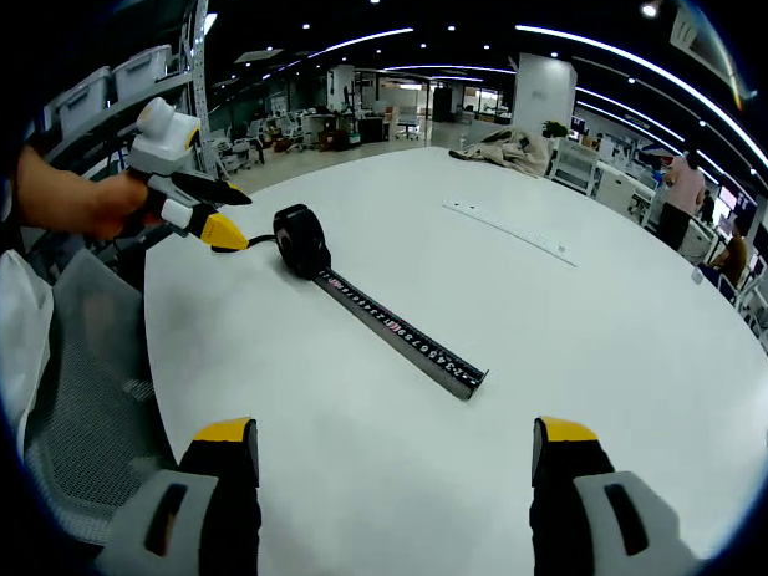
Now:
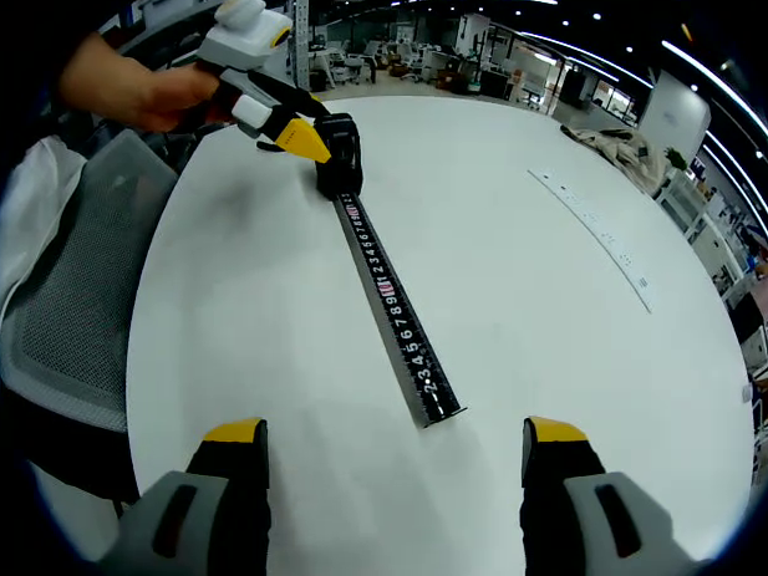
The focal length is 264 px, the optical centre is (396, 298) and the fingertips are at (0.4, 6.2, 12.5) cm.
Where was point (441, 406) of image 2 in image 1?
[472, 379]
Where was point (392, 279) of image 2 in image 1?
[393, 318]
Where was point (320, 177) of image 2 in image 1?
[288, 262]
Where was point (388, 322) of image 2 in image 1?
[410, 346]
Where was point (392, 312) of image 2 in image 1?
[407, 339]
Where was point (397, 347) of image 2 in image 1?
[424, 358]
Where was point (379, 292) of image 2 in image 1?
[392, 331]
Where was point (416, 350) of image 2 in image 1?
[436, 354]
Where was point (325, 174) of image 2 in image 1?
[300, 259]
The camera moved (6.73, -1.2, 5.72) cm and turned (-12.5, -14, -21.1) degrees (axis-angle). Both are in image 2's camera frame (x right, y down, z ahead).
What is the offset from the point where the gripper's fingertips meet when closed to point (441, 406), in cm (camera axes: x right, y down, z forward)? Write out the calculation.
Match in image 1: (472, 379)
Lens distortion: small
Corrected for the turn = (472, 379) rotated by (12.5, 14, 21.1) degrees = (514, 359)
Shift in x = 514 - 441 = 73 px
Pixels from centre = 514 - 396 = 118 px
Depth = (focal length * move right - pixels from centre * move ahead) / shift = (264 * 6.73 - 118 * 5.72) / 73 = (1776.72 - 674.96) / 73 = 1101.76 / 73 = 15.1 cm
Right of the camera: about 2.8 cm
Down from the camera: about 6.7 cm
Offset = (right, down, depth) - fingertips = (2.8, 6.7, 15.1) - (0.4, 6.2, 12.5) = (2.4, 0.5, 2.6) cm
Would the fingertips close on that exact spot? no
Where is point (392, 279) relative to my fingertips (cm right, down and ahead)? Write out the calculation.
Match in image 1: (393, 318)
Lens distortion: small
Corrected for the turn = (393, 318) rotated by (12.5, 14, 21.1) degrees = (461, 271)
Shift in x = 461 - 392 = 69 px
Pixels from centre = 461 - 396 = 65 px
Depth = (focal length * move right - pixels from centre * move ahead) / shift = (264 * 6.73 - 65 * 5.72) / 69 = (1776.72 - 371.8) / 69 = 1404.92 / 69 = 20.4 cm
Right of the camera = (x - centre x) * depth / focal length = (392 - 396) * 20.4 / 264 = -0.3 cm
Down from the camera = (y - centre y) * depth / focal length = (279 - 298) * 20.4 / 264 = -1.5 cm
Offset = (right, down, depth) - fingertips = (-0.3, -1.5, 20.4) - (0.4, 6.2, 12.5) = (-0.7, -7.7, 7.9) cm
Would the fingertips close on that exact spot? no
